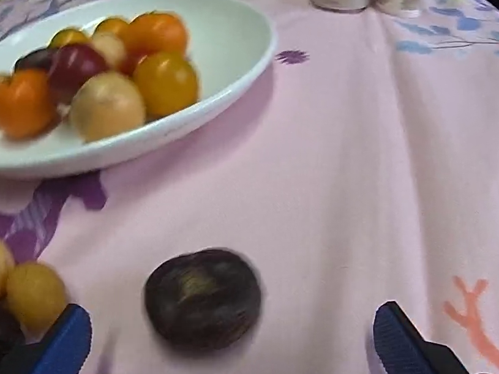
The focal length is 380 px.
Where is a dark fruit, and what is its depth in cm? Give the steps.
Position in the image: (202, 300)
Endpoints: (147, 315), (259, 287)
Apparent size = √((259 − 147)² + (315 − 287)²) = 115 px
Real size ≈ 4.0 cm
Distance from the camera = focal length × real size ÷ apparent size = 380 × 4.0 ÷ 115 = 13.2 cm
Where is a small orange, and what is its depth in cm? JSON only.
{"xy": [25, 112], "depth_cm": 19.6}
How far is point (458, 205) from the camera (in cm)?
15.8
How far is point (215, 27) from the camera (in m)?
0.283
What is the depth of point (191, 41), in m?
0.284
